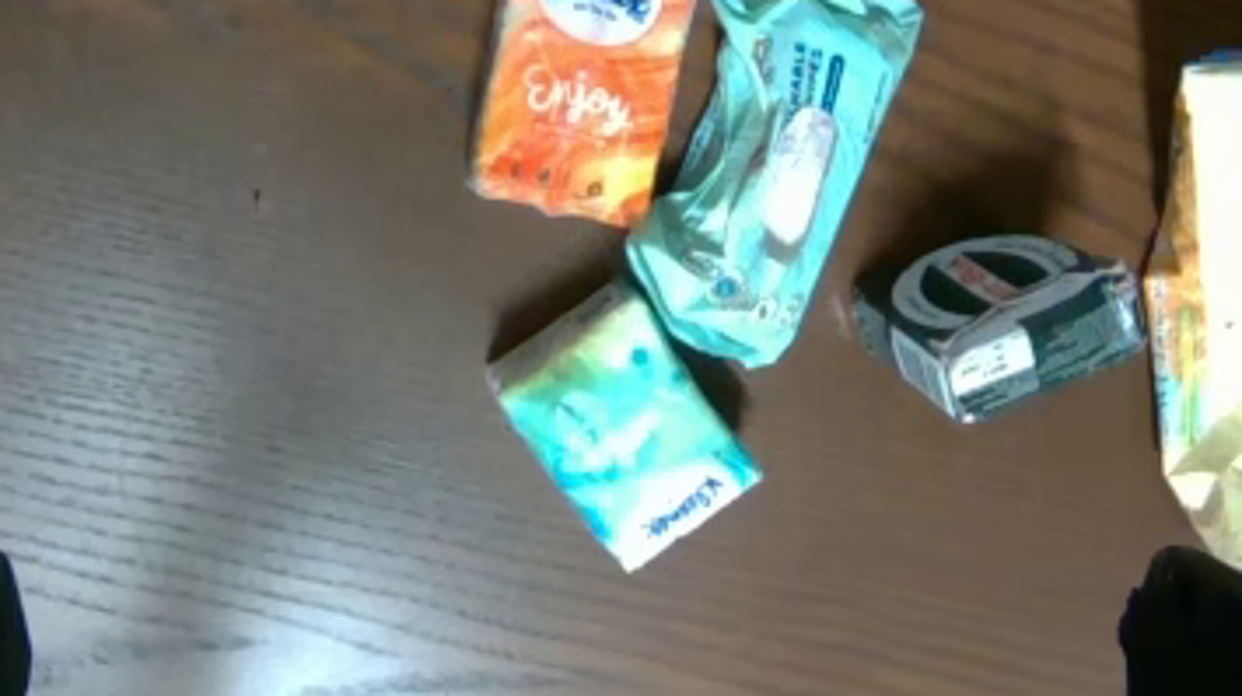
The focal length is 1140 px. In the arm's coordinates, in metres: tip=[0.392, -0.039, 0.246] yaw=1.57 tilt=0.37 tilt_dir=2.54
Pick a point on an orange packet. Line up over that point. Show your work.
Orange packet: pixel (600, 5)
Spot straight below the gripper: (380, 199)
Gap right in the picture ≈ 0.059 m
Gap up in the picture ≈ 0.057 m
Picture right, in the arm's axes = (cos(yaw), sin(yaw)) = (cos(1.57), sin(1.57)) = (0.001, 1.000)
Picture up, in the arm's axes = (-sin(yaw), cos(yaw)) = (-1.000, 0.001)
Move = gap right * picture right + gap up * picture up = 0.059 * (0.001, 1.000) + 0.057 * (-1.000, 0.001) = (-0.057, 0.059) m
New position = tip + move = (0.392, -0.039) + (-0.057, 0.059) = (0.335, 0.020) m
Distance to move = sqrt((-0.057)^2 + 0.059^2) = 0.082 m
Lined up before moving (within 0.02 m)? 0.082 >= 0.02, so no
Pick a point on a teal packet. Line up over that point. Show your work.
Teal packet: pixel (732, 243)
Spot straight below the gripper: (380, 199)
Gap right in the picture ≈ 0.099 m
Gap up in the picture ≈ -0.010 m
Picture right, in the arm's axes = (cos(yaw), sin(yaw)) = (cos(1.57), sin(1.57)) = (0.001, 1.000)
Picture up, in the arm's axes = (-sin(yaw), cos(yaw)) = (-1.000, 0.001)
Move = gap right * picture right + gap up * picture up = 0.099 * (0.001, 1.000) + (-0.010) * (-1.000, 0.001) = (0.010, 0.099) m
New position = tip + move = (0.392, -0.039) + (0.010, 0.099) = (0.402, 0.060) m
Distance to move = sqrt(0.010^2 + 0.099^2) = 0.100 m
Lined up before moving (within 0.02 m)? 0.100 >= 0.02, so no
